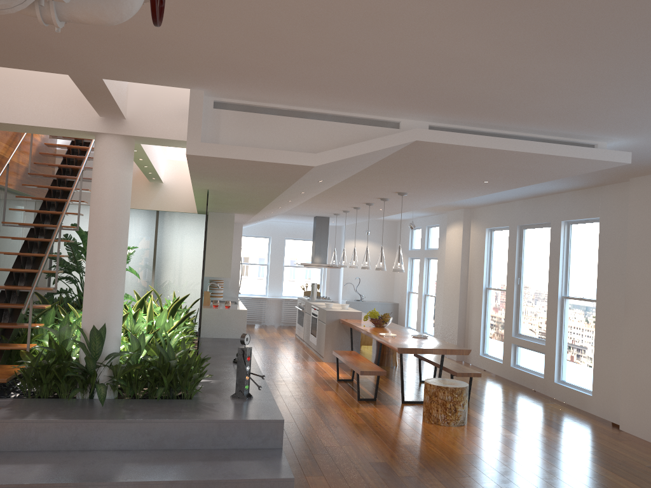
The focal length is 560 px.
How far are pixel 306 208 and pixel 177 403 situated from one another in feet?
18.5

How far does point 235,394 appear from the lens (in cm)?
495

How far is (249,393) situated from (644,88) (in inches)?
149

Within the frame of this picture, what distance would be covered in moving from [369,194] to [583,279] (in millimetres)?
2922

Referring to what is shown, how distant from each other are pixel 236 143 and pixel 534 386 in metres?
5.89

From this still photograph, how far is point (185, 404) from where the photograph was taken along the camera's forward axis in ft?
15.2

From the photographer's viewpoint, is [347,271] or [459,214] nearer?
[459,214]

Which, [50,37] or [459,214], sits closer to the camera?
[50,37]

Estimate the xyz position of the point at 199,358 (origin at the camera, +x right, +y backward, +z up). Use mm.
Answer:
(-1174, -5271, -1067)

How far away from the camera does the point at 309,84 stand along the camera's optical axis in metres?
3.53

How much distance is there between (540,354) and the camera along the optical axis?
7867 mm

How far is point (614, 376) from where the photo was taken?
634 cm

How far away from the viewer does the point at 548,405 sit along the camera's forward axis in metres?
6.95

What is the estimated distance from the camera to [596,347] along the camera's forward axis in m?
6.65

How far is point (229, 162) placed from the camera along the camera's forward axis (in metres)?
3.97

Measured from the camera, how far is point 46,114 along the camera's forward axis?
4.62 meters

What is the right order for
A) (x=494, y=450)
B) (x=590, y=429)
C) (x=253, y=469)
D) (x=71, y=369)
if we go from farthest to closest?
(x=590, y=429) → (x=494, y=450) → (x=71, y=369) → (x=253, y=469)

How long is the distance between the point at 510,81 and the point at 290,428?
371 centimetres

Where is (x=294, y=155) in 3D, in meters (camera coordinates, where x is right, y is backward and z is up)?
(-0.21, -3.90, 0.61)

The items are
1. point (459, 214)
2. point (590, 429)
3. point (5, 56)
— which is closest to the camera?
point (5, 56)

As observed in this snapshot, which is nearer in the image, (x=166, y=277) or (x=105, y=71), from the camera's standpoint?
(x=105, y=71)

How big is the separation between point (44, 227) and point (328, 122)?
13.2ft

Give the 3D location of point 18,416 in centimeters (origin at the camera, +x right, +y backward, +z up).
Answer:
(-220, -405, -124)
